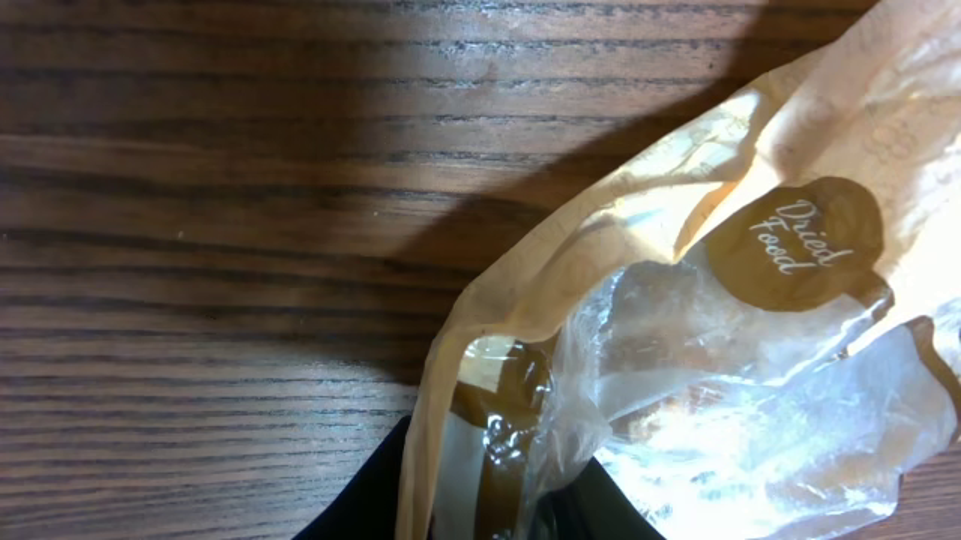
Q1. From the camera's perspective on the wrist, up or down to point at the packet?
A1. Up.

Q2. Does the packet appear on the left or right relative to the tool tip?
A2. It's right for the packet.

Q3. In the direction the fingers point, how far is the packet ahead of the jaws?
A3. 1.0 cm or so.

